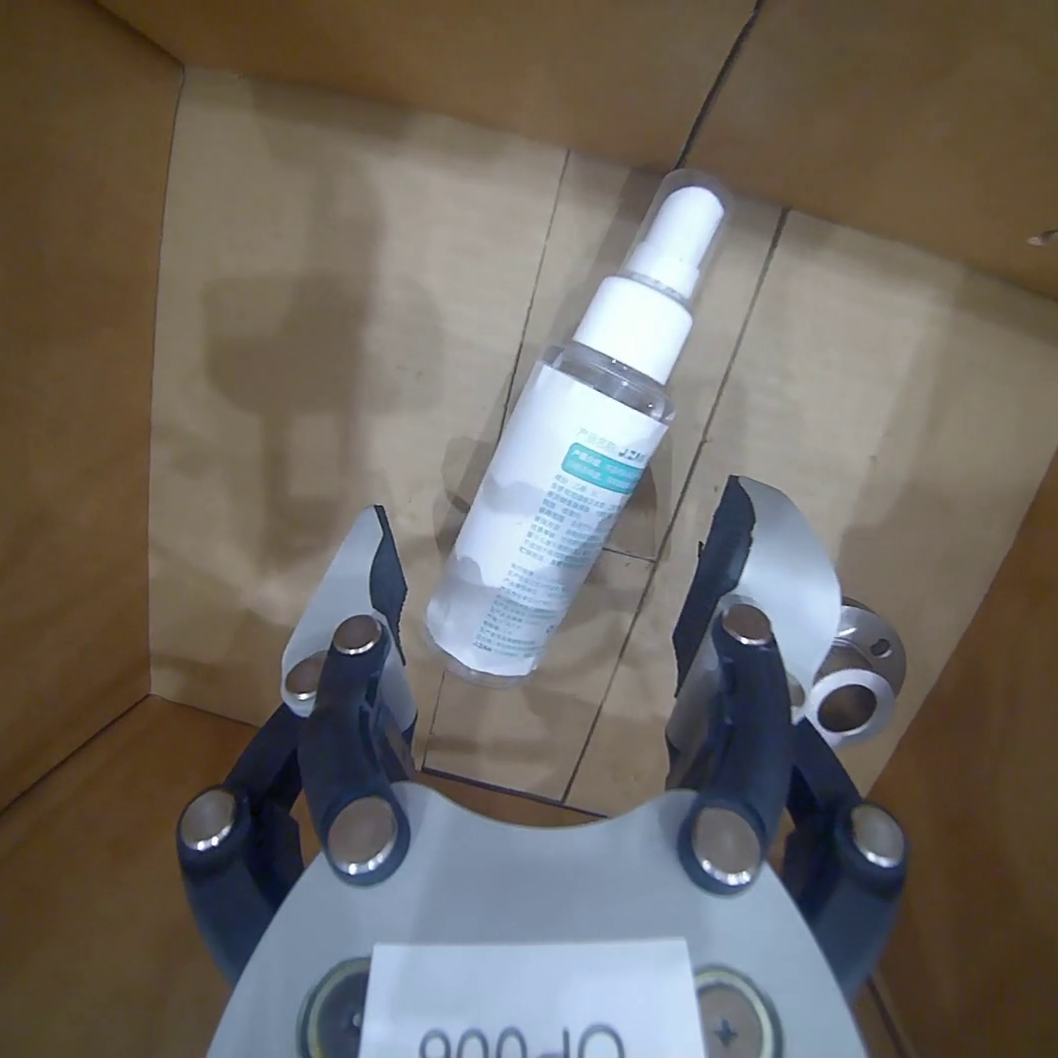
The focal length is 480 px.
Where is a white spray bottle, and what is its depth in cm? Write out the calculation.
Location: (575, 484)
Edges: (455, 661), (718, 188)
Size in the image = √((718 - 455)² + (661 - 188)²) = 541 px
Physical size ≈ 13.6 cm
Distance = focal length × physical size / size in the image = 480 × 13.6 / 541 = 12.1 cm
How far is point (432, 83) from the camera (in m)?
0.111
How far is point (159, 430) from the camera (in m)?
0.158
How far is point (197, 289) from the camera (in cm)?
14.4
